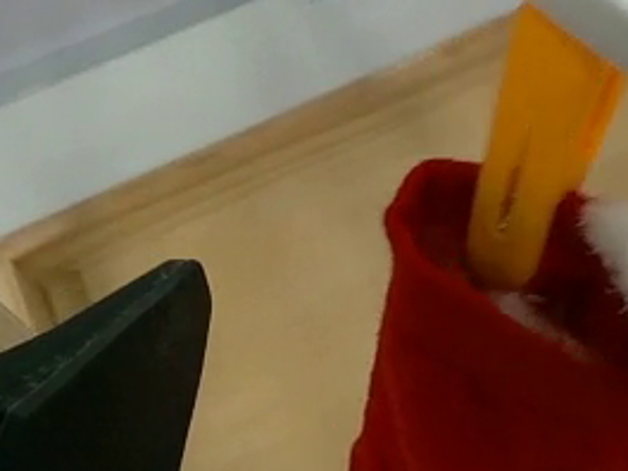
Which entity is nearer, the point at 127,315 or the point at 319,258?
the point at 127,315

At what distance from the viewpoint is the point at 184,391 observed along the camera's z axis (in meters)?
0.143

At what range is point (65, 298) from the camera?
0.563 m

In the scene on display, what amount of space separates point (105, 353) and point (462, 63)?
0.477m

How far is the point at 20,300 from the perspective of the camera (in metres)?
0.513

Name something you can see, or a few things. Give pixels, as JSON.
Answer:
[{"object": "orange plastic clip", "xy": [541, 151]}, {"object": "white plastic oval hanger", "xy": [605, 8]}]

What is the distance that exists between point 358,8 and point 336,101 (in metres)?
0.119

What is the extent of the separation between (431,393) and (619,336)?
36 millimetres

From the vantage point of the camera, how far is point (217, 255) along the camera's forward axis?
56.3cm

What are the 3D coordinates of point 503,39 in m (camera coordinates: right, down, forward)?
(0.116, -0.121, 0.557)

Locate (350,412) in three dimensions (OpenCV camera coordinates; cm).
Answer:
(2.1, 9.6, 51.8)

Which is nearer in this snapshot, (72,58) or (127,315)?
(127,315)

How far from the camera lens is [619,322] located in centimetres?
14.7

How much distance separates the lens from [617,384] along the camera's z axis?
14.4 cm

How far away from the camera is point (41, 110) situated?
62.5cm

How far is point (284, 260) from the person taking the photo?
1.833 ft

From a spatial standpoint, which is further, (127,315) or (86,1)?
(86,1)

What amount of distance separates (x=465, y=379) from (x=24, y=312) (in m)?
0.393
